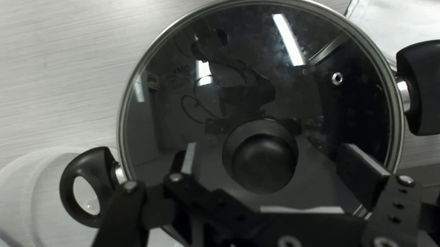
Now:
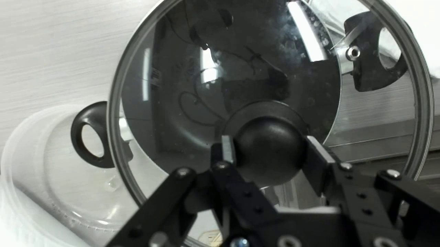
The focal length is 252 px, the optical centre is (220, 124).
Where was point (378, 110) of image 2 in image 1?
[423, 149]
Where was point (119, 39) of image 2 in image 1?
[121, 69]
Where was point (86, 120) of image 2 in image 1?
[79, 171]
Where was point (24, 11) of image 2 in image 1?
[14, 38]
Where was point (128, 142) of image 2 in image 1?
hidden
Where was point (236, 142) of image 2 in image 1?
moved
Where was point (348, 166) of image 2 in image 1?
on the gripper
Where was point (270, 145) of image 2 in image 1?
moved
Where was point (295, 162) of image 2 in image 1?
moved
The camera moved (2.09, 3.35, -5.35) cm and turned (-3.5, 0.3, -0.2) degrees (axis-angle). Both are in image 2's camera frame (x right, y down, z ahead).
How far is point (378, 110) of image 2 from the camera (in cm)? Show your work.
Match in image 1: (423, 149)
Lens distortion: small
Without the rotation = (423, 149) rotated by (3.5, -0.3, 0.2) degrees = (420, 134)
Shift in x = 420 - 378 = 42 px
Pixels from centre = 420 - 220 = 200 px
Depth = (focal length * move right - pixels from centre * move ahead) / shift = (252 * 2.09 - 200 * (-5.35)) / 42 = (526.68 - (-1070)) / 42 = 1596.68 / 42 = 38.0 cm
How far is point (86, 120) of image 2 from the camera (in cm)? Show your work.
Match in image 1: (79, 171)
Lens distortion: small
Without the rotation = (79, 171) rotated by (3.5, -0.3, 0.2) degrees = (78, 155)
Shift in y = 155 - 120 = 35 px
Pixels from centre = 155 - 124 = 31 px
Depth = (focal length * move down - pixels from centre * move ahead) / shift = (252 * 3.35 - 31 * (-5.35)) / 35 = (844.2 - (-165.85)) / 35 = 1010.05 / 35 = 28.9 cm
